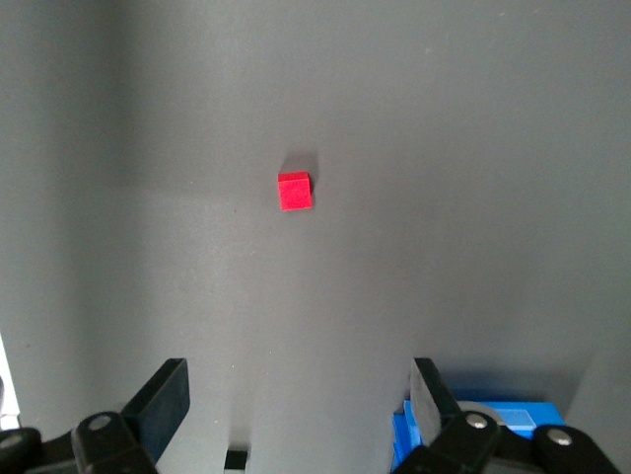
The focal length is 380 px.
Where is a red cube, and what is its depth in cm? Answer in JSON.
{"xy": [294, 185], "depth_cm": 43.3}
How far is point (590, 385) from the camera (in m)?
0.667
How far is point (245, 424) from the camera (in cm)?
64.3
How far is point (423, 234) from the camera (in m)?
0.514
